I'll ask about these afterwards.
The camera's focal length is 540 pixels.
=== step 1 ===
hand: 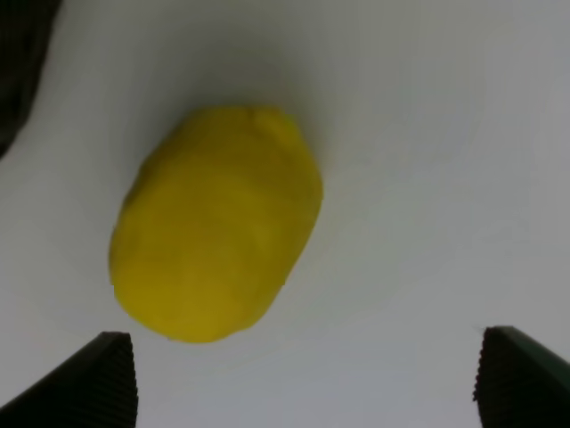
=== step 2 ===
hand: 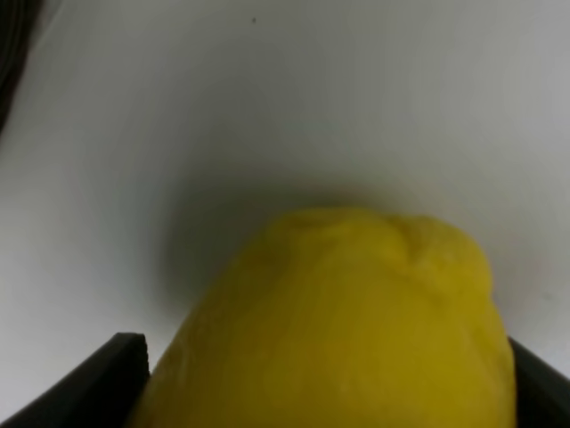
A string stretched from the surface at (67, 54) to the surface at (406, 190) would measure 0.085 meters.
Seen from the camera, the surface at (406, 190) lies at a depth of 0.128 meters.
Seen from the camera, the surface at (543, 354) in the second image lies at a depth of 0.140 meters.
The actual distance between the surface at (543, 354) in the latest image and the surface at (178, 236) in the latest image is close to 0.100 meters.
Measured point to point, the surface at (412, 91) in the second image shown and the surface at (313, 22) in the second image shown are 0.026 meters apart.
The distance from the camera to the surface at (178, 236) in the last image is 0.143 meters.
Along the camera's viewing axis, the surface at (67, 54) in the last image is 0.126 meters out.
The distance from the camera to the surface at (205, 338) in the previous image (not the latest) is 0.159 meters.
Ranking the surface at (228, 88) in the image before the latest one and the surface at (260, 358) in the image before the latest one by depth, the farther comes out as the surface at (260, 358) in the image before the latest one.
